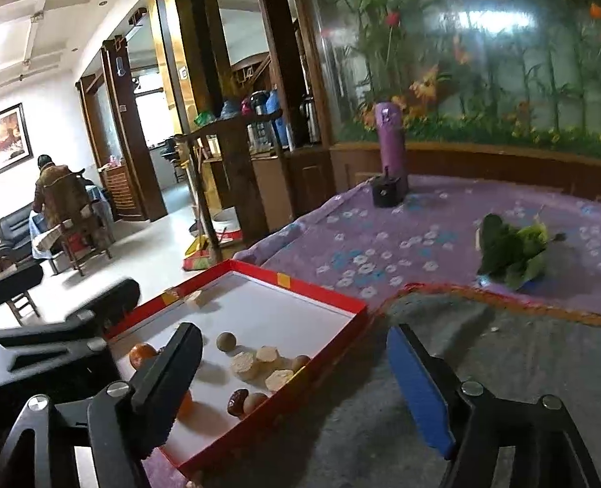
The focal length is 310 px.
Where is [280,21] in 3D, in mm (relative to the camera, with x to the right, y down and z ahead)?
(-113, -1338, 1478)

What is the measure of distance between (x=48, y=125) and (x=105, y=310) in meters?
5.503

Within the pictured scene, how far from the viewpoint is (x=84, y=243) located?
291.2cm

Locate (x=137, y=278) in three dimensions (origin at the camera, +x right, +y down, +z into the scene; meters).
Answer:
(-1.341, 0.280, 2.265)

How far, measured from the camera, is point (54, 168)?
223.1 centimetres

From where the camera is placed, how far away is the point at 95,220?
267.4 centimetres

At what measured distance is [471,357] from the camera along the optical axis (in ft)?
0.846

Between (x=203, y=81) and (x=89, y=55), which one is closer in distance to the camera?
(x=203, y=81)

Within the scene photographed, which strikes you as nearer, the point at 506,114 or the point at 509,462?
the point at 509,462

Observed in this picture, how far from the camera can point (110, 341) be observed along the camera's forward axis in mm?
351

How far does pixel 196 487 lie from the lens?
0.166m

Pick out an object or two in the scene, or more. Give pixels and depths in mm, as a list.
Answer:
- grey mat (508, 376): 222 mm

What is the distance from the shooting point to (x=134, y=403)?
66 millimetres

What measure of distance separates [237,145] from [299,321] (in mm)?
1009

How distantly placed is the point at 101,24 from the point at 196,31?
2.277 metres

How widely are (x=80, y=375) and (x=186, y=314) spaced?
33.7 cm

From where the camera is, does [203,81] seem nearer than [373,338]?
No

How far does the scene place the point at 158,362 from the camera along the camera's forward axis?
84 millimetres
